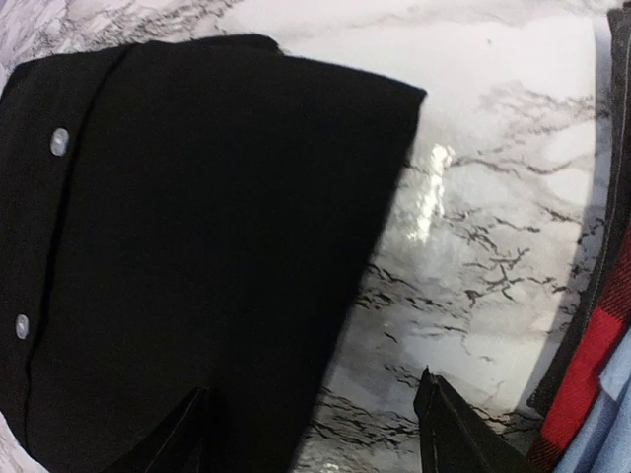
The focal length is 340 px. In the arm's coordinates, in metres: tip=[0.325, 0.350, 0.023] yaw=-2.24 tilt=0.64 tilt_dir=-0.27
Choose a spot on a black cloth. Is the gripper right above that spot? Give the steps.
Black cloth: at (184, 253)
Where the gripper would land: (320, 394)
Offset right in the picture ≈ -0.041 m
Offset up in the picture ≈ 0.047 m
Picture right, in the arm's axes = (cos(yaw), sin(yaw)) = (cos(-2.24), sin(-2.24)) = (-0.620, -0.784)
Picture up, in the arm's axes = (-sin(yaw), cos(yaw)) = (0.784, -0.620)
Move = offset right × picture right + offset up × picture up = -0.041 × (-0.620, -0.784) + 0.047 × (0.784, -0.620) = (0.062, 0.003) m
Target = tip + move = (0.325, 0.350) + (0.062, 0.003) = (0.387, 0.353) m
Length of the move = √(0.062² + 0.003²) = 0.062 m
Lined up (within 0.02 m)? 0.062 ≥ 0.02, so no
